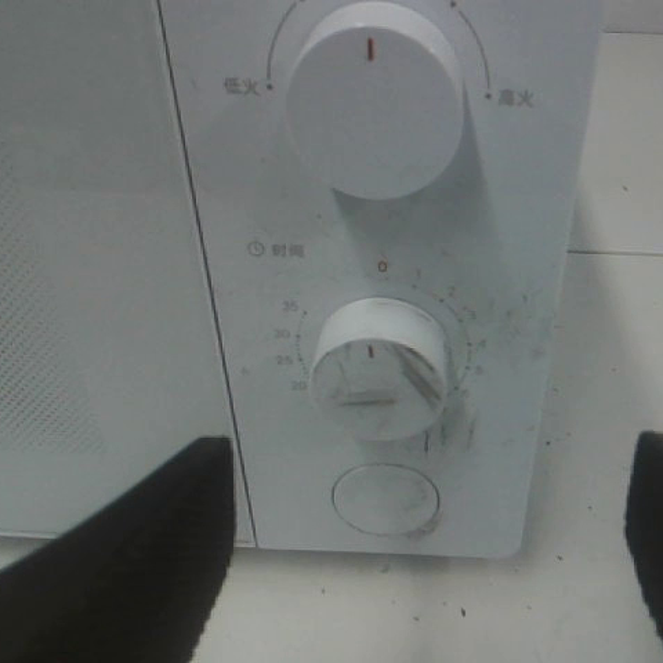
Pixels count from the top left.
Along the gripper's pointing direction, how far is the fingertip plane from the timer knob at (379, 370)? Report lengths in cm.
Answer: 6.0 centimeters
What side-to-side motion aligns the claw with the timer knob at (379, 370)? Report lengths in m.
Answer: 0.013 meters to the left
